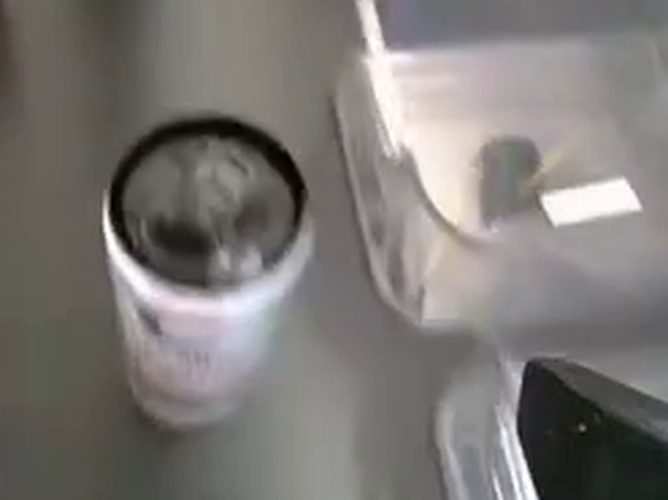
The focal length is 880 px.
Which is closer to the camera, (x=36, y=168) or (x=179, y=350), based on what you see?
(x=179, y=350)

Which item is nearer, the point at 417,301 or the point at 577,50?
the point at 417,301

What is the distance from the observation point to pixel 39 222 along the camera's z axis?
0.393m

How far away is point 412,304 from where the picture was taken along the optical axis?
408mm

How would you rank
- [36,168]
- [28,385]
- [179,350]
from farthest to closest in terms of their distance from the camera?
1. [36,168]
2. [28,385]
3. [179,350]

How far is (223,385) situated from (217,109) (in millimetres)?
173

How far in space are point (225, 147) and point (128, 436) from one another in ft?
0.549

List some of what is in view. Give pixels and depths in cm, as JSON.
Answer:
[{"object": "small white label", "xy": [588, 201], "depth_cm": 44.7}]

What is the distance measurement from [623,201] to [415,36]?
0.430 feet

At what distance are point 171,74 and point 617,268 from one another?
0.231m

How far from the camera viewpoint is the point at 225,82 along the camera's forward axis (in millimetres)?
443

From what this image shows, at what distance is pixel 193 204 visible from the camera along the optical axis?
0.784ft

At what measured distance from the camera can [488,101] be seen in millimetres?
463

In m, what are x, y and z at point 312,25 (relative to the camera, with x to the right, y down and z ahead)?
(-0.013, -0.118, 0.468)

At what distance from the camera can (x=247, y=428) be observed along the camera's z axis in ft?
1.223

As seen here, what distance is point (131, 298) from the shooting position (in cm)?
25.4

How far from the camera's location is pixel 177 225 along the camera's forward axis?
237 mm

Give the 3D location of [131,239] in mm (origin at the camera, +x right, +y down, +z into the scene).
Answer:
(-55, -3, 234)
